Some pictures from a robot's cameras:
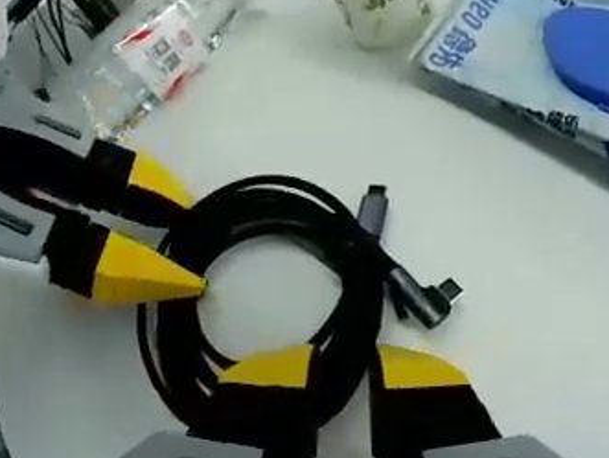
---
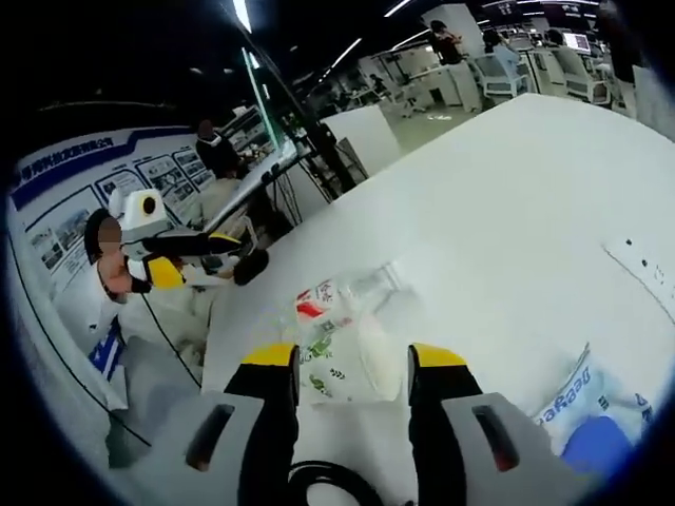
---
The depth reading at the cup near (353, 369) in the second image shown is 132 millimetres.
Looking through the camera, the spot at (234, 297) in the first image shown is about 166 millimetres away.
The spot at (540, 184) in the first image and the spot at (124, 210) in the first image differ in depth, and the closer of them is the spot at (540, 184) in the first image.
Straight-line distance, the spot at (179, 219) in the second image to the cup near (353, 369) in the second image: 3090 millimetres.
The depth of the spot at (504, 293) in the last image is 164 millimetres.
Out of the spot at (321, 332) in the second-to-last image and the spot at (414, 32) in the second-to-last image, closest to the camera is the spot at (321, 332) in the second-to-last image.
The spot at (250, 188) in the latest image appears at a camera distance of 393 millimetres.
